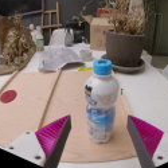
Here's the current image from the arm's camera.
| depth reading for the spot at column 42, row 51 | 3 ft. |
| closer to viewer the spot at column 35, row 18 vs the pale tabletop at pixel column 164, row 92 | The pale tabletop at pixel column 164, row 92. |
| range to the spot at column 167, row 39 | 9 ft. |
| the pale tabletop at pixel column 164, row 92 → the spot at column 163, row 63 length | 9 ft. |
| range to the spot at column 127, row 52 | 2 ft. |
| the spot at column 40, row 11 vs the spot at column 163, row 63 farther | The spot at column 163, row 63. |
